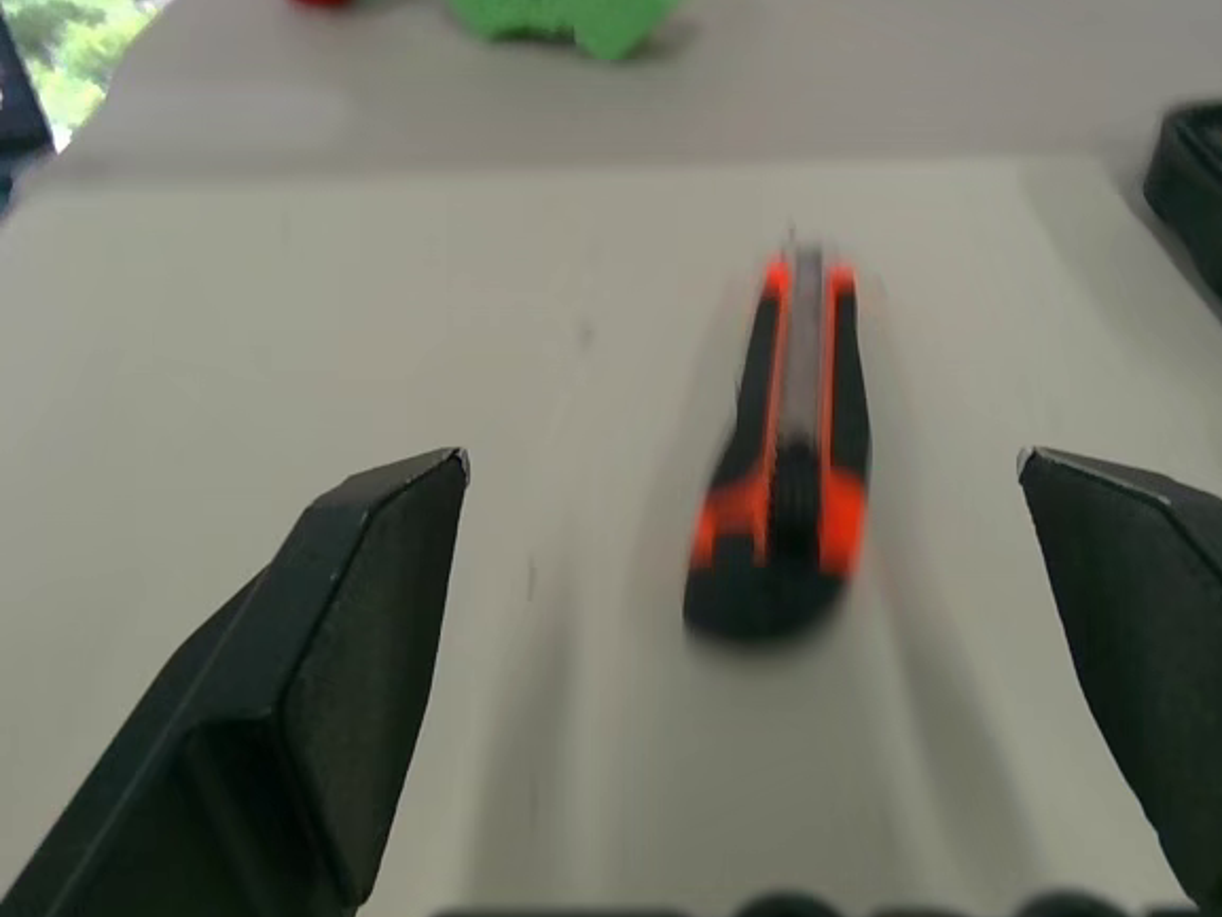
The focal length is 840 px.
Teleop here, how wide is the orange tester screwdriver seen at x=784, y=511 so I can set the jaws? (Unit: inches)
1.2 inches
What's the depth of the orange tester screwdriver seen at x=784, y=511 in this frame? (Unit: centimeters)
17.3 centimeters
